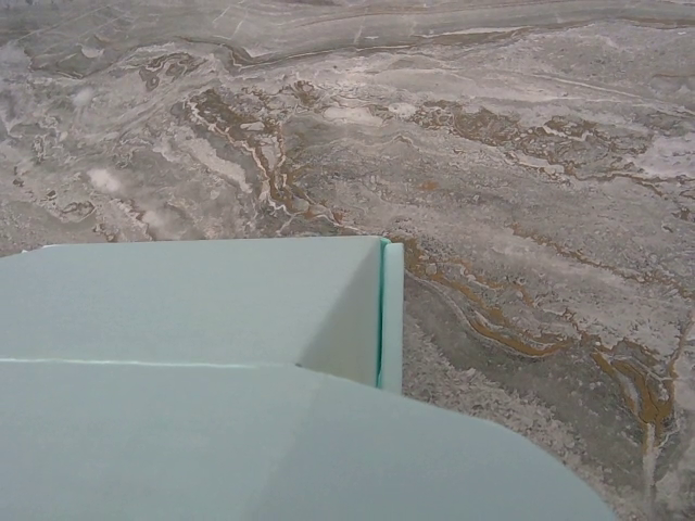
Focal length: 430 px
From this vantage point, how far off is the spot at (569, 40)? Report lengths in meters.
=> It's roughly 0.265 meters from the lens.
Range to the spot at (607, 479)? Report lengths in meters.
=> Roughly 0.133 meters.
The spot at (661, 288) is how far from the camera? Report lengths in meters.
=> I'd estimate 0.165 meters.
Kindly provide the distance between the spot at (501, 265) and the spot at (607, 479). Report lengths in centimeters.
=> Roughly 8.5 centimeters.
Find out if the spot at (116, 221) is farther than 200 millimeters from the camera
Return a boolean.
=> True
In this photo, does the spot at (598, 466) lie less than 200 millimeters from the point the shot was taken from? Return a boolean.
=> True
